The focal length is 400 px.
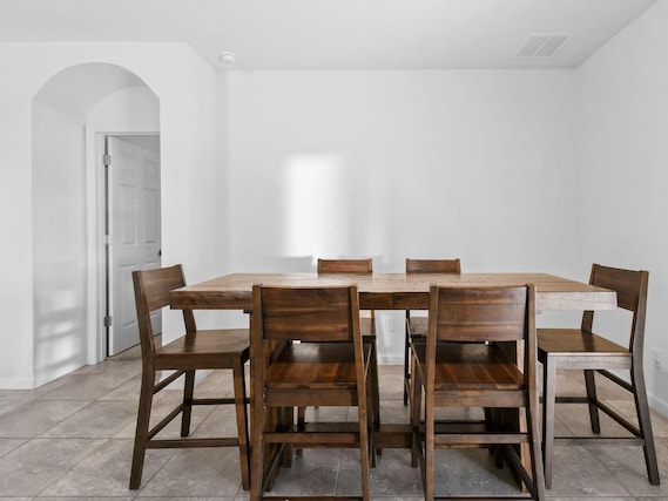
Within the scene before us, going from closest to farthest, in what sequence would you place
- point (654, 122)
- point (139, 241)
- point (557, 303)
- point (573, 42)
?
point (557, 303) < point (654, 122) < point (573, 42) < point (139, 241)

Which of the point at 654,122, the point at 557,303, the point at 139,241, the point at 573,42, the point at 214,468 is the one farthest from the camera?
the point at 139,241

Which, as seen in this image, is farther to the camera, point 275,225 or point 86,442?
point 275,225

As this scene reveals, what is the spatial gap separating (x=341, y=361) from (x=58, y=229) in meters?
2.80

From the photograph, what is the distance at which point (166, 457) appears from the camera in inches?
80.5

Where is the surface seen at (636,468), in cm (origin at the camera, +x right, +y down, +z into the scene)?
(141, 102, 182)

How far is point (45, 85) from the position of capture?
120 inches

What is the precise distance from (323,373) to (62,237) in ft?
9.28

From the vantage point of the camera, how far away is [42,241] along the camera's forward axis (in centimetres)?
312

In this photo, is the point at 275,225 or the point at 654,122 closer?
the point at 654,122

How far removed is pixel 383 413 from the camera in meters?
2.48

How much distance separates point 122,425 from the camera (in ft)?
7.89

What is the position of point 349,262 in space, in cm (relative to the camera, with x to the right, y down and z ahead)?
(11, 8, 270)

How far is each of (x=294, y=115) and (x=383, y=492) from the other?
117 inches

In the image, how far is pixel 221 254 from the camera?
3576 millimetres

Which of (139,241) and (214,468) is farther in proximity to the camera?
(139,241)

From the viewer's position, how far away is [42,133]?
10.3 feet

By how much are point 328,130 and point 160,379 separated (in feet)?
8.09

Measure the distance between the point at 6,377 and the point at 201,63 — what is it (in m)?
2.82

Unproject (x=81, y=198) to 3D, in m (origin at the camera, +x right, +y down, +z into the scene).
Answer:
(-2.17, -0.45, 3.52)

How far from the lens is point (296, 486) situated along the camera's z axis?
177cm

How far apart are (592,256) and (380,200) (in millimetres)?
1809

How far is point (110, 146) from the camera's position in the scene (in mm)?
3639
